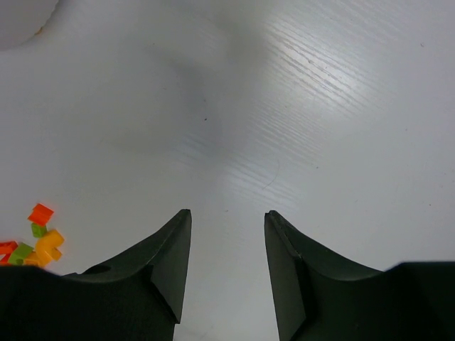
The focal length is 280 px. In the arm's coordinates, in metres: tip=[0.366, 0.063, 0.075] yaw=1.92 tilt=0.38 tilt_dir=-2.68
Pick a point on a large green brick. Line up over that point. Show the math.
Large green brick: pixel (23, 250)
Going straight down, the gripper lands at: (233, 148)
Gap right in the picture ≈ -0.217 m
Gap up in the picture ≈ -0.114 m
Picture right, in the arm's axes = (cos(yaw), sin(yaw)) = (cos(1.92), sin(1.92)) = (-0.342, 0.940)
Picture up, in the arm's axes = (-sin(yaw), cos(yaw)) = (-0.940, -0.342)
Move = gap right × picture right + gap up × picture up = -0.217 × (-0.342, 0.940) + (-0.114) × (-0.940, -0.342) = (0.181, -0.165) m
Target = tip + move = (0.366, 0.063) + (0.181, -0.165) = (0.547, -0.102) m
Distance to move = √(0.181² + (-0.165)²) = 0.245 m
Lined up to begin with (within 0.02 m)? 0.245 ≥ 0.02, so no
